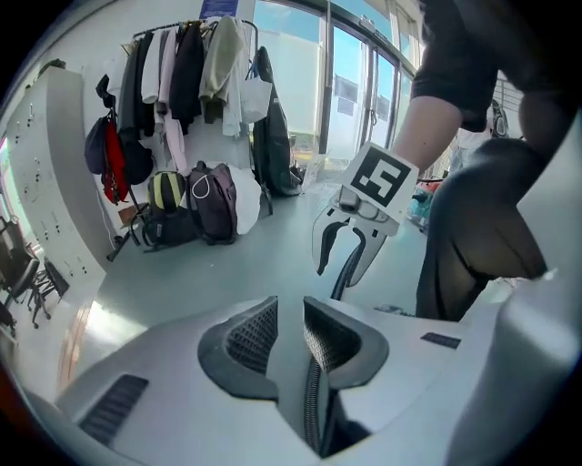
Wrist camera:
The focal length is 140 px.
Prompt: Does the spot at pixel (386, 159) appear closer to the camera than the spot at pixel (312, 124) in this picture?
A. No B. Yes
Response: B

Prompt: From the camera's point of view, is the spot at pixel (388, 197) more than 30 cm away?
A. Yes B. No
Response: B

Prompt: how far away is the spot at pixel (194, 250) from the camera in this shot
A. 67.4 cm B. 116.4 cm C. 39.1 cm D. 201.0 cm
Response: A

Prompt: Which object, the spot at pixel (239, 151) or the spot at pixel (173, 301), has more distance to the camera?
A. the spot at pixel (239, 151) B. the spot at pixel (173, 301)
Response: A

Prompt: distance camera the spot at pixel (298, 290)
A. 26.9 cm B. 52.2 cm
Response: B

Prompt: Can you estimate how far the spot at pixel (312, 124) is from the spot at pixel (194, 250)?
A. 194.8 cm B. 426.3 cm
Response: A

